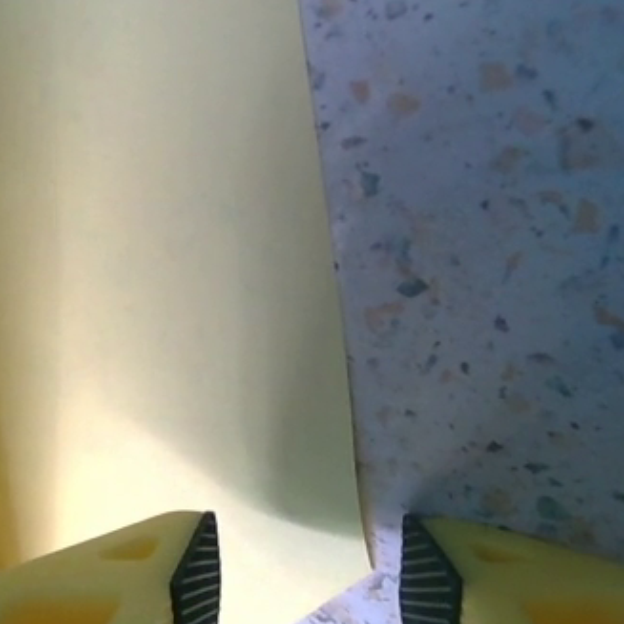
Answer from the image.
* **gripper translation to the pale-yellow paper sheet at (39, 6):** 1.3 inches to the left / 2.4 inches up / 1.1 inches forward
